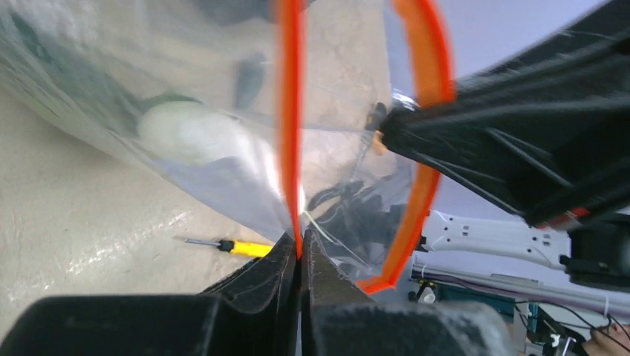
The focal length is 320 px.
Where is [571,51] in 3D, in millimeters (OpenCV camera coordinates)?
(88, -45, 111)

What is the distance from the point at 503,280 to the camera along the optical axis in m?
0.79

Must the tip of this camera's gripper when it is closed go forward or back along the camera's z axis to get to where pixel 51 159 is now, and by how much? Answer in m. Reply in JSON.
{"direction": "forward", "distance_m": 0.113}

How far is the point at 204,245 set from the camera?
0.38m

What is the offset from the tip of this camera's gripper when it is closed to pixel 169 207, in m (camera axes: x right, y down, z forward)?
(-0.154, 0.006, 0.196)

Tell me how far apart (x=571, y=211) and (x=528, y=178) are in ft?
0.07

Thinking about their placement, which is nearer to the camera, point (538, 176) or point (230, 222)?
point (538, 176)

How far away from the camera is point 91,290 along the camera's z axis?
0.29 metres

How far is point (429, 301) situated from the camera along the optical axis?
933 millimetres

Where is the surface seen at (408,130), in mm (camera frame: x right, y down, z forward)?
(31, -17, 113)

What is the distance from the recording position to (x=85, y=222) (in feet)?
0.93

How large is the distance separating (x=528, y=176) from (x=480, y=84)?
5.4 cm

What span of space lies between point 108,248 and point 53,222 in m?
0.05

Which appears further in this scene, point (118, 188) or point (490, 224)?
point (490, 224)

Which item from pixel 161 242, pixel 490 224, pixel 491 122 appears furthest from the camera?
pixel 490 224

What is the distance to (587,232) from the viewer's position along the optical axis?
0.42 meters

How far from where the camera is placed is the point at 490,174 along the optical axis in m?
0.14

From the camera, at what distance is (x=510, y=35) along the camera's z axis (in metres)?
0.65

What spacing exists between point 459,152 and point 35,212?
31.3cm

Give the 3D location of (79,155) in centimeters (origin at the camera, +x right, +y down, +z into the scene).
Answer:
(-20.9, -2.1, 27.7)

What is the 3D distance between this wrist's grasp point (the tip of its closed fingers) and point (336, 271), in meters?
0.06

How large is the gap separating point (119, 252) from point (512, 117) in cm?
33.7

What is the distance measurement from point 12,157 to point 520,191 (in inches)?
13.41

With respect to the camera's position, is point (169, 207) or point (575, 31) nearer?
point (575, 31)

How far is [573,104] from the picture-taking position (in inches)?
4.07

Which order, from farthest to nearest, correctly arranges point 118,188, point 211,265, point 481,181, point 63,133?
point 211,265
point 118,188
point 63,133
point 481,181

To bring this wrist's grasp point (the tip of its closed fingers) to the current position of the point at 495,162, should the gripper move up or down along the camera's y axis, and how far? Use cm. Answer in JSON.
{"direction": "up", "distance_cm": 3.2}
